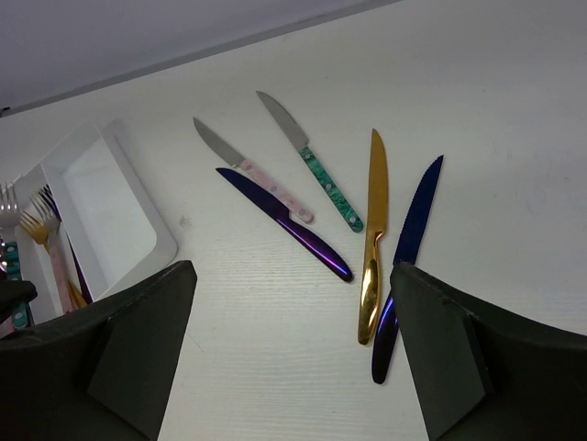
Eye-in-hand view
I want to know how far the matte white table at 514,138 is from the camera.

32.8 cm

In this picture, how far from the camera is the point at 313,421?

30.5 cm

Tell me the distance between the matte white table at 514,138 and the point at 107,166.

49.9 cm

